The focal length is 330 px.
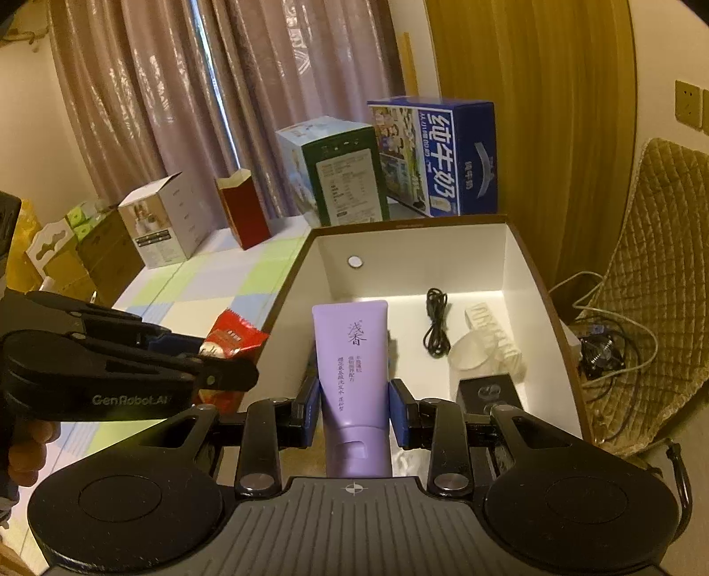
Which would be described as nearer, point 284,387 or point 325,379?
point 325,379

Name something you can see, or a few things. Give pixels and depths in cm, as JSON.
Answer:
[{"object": "checked cloth", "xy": [195, 288], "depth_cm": 58.0}, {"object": "wood panel", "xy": [531, 89], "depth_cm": 47.8}]

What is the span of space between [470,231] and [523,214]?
402 millimetres

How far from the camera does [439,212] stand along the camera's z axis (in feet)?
1.808

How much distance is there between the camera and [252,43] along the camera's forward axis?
101.3cm

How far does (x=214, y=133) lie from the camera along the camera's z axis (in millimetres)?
1279

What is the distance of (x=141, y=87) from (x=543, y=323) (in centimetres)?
179.8

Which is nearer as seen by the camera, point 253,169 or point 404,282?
point 404,282

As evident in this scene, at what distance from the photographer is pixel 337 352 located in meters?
0.141

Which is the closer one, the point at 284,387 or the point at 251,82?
the point at 284,387

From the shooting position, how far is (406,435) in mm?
98

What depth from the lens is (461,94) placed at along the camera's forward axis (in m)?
0.512

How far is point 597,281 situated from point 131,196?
1.204 metres

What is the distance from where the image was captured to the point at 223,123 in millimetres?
1238

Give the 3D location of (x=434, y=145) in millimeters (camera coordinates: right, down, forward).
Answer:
(129, -255, 471)

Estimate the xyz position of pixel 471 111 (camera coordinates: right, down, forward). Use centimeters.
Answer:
(17.2, -28.5, 40.2)

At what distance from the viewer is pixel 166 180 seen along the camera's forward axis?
0.601 metres

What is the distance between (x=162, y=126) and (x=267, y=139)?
0.554 m
